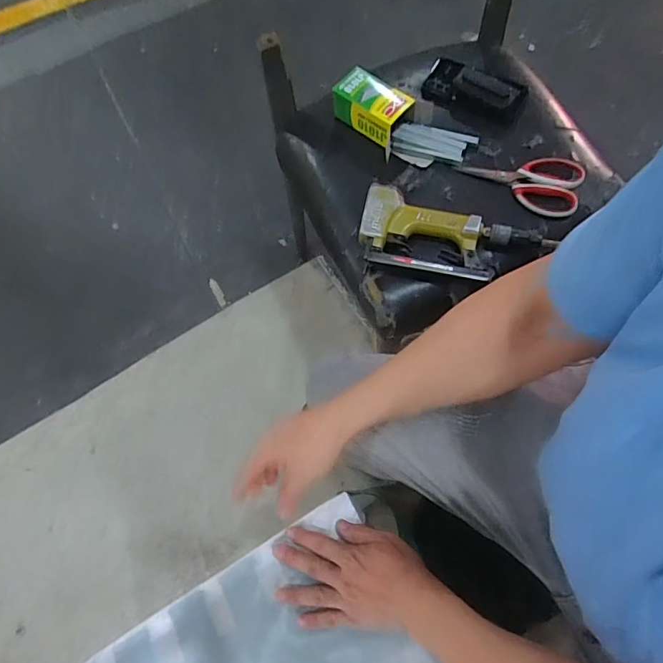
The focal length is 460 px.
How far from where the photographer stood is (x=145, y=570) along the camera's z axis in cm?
98.4

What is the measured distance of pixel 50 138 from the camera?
1.546 metres

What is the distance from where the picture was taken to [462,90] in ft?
2.491

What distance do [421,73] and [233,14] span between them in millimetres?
1052

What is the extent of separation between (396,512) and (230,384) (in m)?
0.466

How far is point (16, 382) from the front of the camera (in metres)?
1.186

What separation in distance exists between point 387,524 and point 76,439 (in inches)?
29.79

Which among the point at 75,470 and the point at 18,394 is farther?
the point at 18,394

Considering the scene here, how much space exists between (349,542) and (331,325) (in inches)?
26.50

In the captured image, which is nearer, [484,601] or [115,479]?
[484,601]

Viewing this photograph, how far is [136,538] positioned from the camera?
100.3 cm

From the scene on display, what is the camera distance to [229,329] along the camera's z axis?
111.2 centimetres

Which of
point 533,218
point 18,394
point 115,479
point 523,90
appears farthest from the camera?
point 18,394

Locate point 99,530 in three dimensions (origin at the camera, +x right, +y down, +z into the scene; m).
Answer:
(-0.510, 0.443, 1.015)

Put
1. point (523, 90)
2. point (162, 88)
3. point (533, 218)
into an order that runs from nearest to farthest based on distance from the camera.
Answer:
point (533, 218) < point (523, 90) < point (162, 88)

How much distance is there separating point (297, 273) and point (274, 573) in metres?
0.800

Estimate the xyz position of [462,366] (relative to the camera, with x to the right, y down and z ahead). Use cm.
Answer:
(12.0, 3.2, 41.0)

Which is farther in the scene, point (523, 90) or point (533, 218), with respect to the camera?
point (523, 90)

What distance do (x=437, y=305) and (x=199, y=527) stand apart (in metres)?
0.724

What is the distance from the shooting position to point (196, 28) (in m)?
1.570

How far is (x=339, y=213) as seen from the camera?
0.750 m

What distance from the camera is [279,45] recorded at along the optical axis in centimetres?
71.0

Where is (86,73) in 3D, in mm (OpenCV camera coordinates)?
(-782, -823, 1575)
